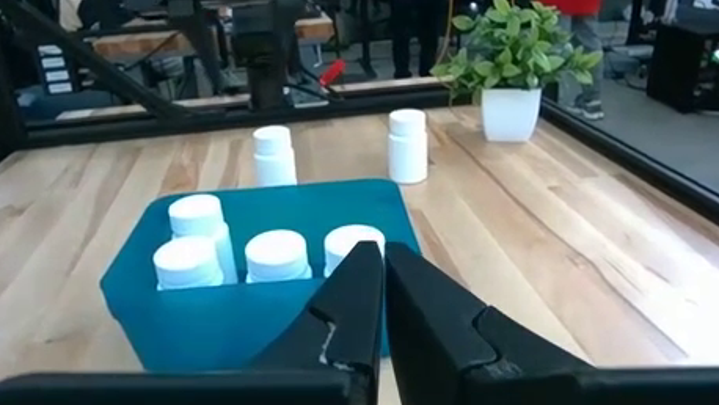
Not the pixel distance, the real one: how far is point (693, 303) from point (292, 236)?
27.0 cm
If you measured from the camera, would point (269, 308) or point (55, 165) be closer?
Point (269, 308)
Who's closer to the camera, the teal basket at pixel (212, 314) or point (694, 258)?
The teal basket at pixel (212, 314)
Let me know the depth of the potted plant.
57.1 cm
